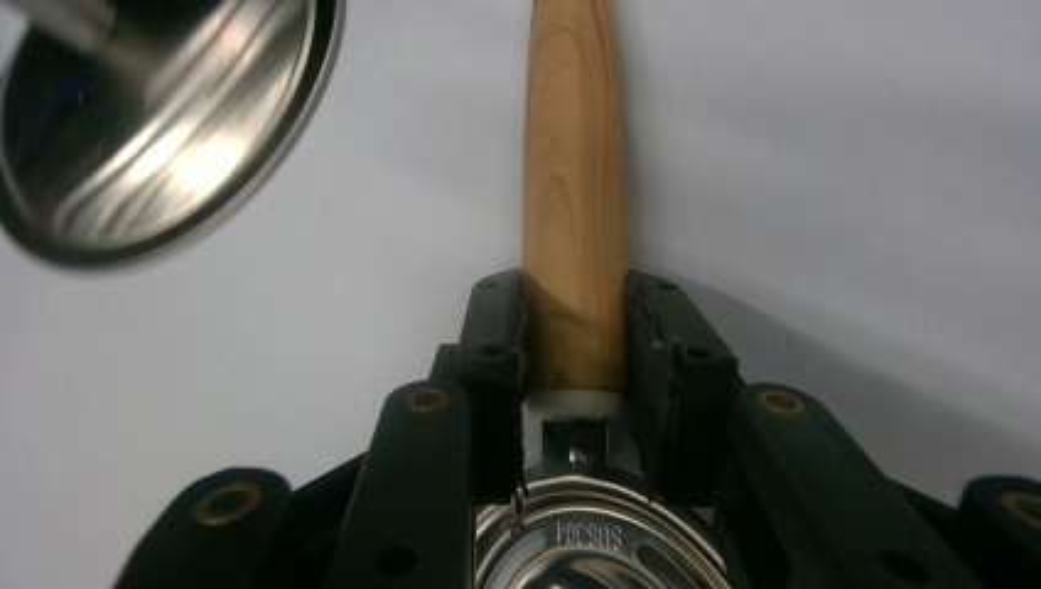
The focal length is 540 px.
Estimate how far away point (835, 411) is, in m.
0.100
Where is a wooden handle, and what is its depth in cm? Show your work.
Pixel: (573, 128)
Opposite edges: (524, 208), (622, 208)
Span in pixels = 622 - 524 = 98 px
Real span ~ 1.8 cm
Depth = focal length * real span / span in pixels = 540 * 1.8 / 98 = 9.9 cm
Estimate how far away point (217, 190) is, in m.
0.155
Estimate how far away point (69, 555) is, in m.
0.141
